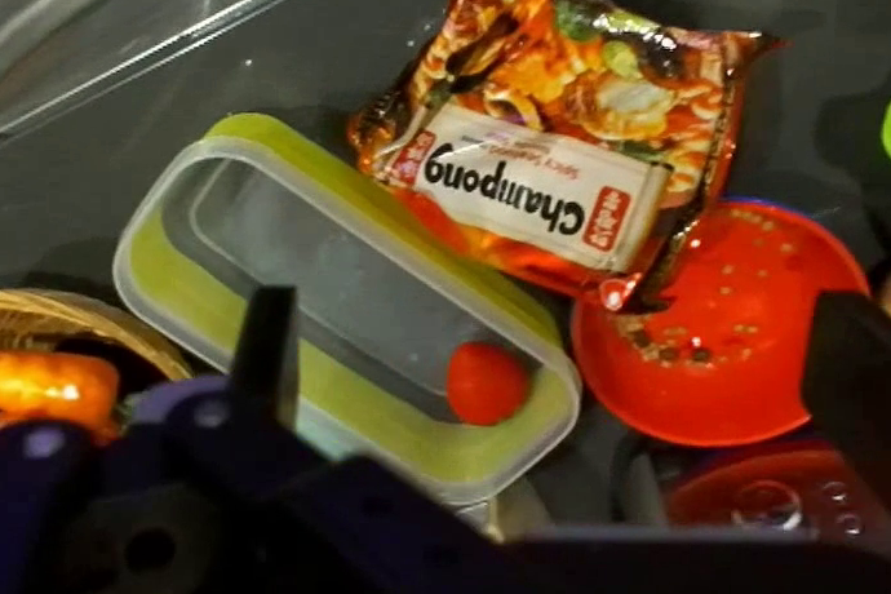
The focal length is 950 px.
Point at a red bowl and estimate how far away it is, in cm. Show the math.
Pixel: (749, 338)
Edge pixels: (612, 413), (851, 255)
Size in the image = √((851 - 612)² + (413 - 255)²) = 287 px
Physical size ≈ 13.6 cm
Depth = focal length · physical size / size in the image = 950 · 13.6 / 287 = 45.0 cm
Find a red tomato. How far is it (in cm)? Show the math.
Pixel: (486, 384)
Edge pixels: (448, 373), (527, 399)
Size in the image = √((527 - 448)² + (399 - 373)²) = 83 px
Physical size ≈ 4.4 cm
Depth = focal length · physical size / size in the image = 950 · 4.4 / 83 = 50.4 cm
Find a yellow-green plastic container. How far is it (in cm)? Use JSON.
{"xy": [342, 275], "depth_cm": 52.8}
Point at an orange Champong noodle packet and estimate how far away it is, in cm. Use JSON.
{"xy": [559, 132], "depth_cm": 41.0}
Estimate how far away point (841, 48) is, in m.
0.444
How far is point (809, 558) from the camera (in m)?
0.094
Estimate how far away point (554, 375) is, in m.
0.487
